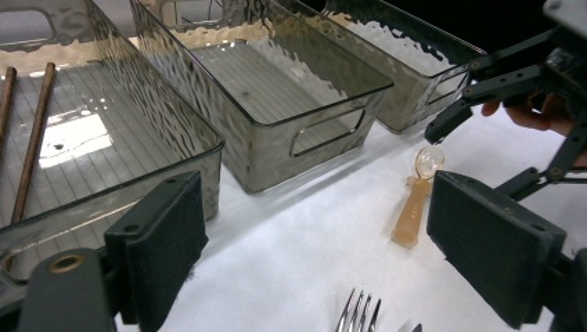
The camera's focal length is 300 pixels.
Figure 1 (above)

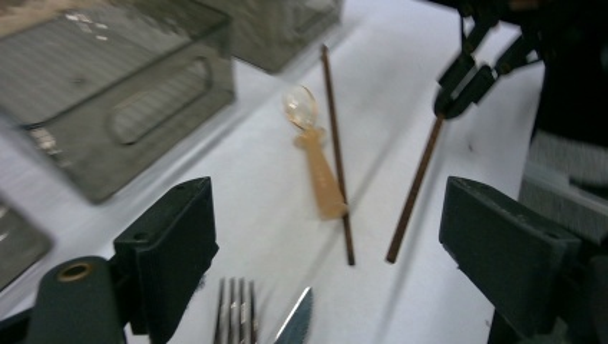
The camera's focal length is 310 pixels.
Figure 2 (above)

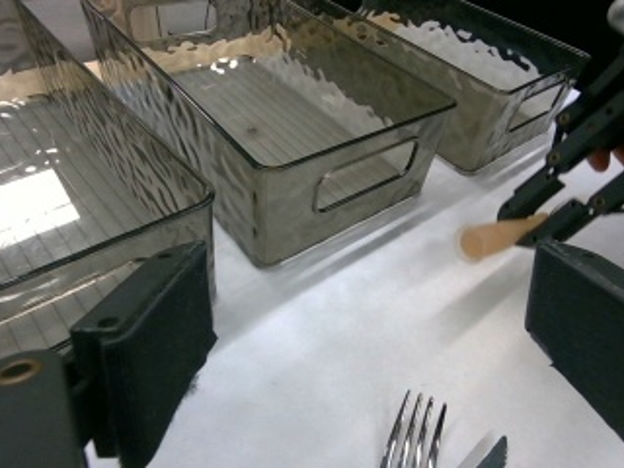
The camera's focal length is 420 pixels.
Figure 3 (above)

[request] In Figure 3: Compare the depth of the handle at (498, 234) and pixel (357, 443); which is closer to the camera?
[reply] Pixel (357, 443) is closer to the camera.
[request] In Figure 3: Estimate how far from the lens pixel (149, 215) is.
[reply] 10.7 inches, roughly.
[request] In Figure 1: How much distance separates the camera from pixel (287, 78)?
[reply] Around 15.4 inches.
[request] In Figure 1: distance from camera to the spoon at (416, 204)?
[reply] 10.7 inches.
